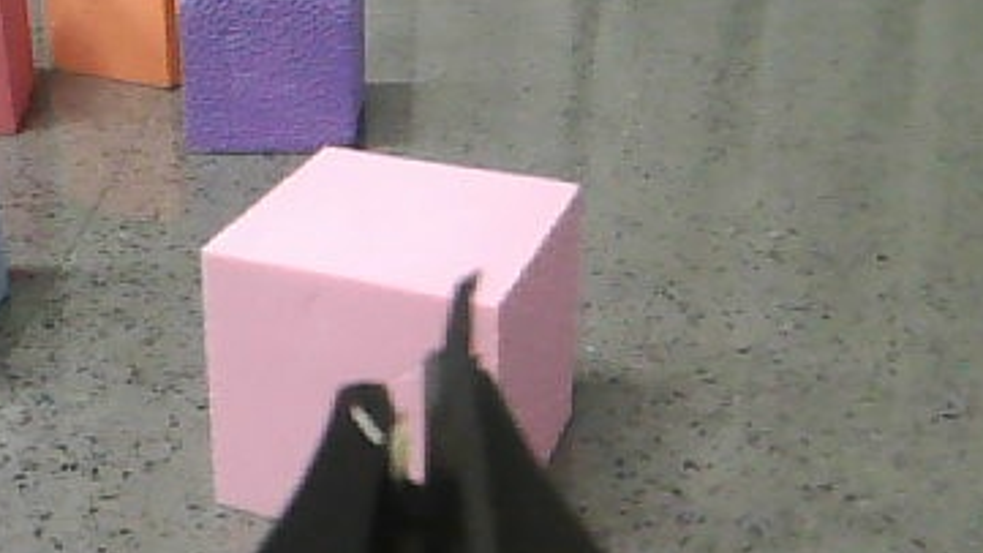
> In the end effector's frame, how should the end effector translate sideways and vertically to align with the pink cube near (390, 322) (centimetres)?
left by 0.5 centimetres and down by 5.4 centimetres
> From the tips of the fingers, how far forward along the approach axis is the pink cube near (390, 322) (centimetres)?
about 12.3 centimetres
